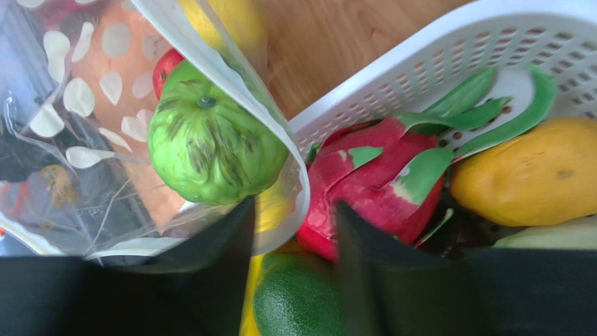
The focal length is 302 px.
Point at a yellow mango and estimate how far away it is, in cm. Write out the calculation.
Position in the image: (533, 175)
Opposite edges: (523, 134), (523, 226)
Size in the image = 226 - 134 = 92 px
True size ≈ 5.2 cm
Distance from the camera = focal length * true size / size in the image = 302 * 5.2 / 92 = 17.1 cm
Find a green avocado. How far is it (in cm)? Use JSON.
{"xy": [294, 300], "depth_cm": 17.8}
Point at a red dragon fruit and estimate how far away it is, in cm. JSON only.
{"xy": [372, 175], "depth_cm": 17.7}
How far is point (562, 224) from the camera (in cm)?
16.9
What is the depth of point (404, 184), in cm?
17.2
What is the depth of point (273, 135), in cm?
15.7
